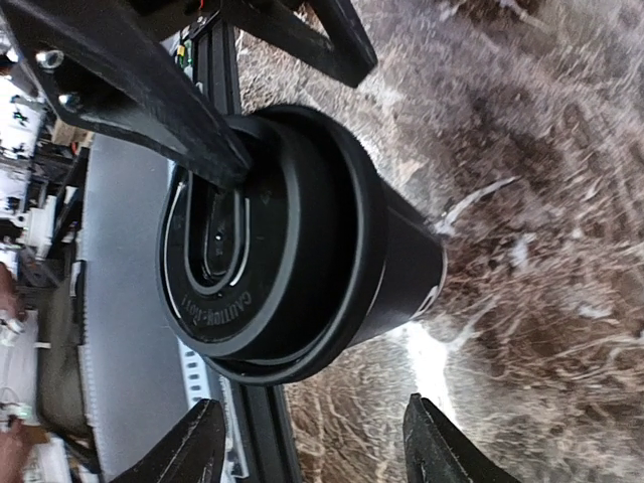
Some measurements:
more distant of the point at (569,287) / the point at (163,53): the point at (569,287)
excess range of the point at (48,182) relative to the point at (110,159): 191 centimetres
the point at (482,81) depth estimate: 17 centimetres
measured depth of the point at (383,405): 18 centimetres
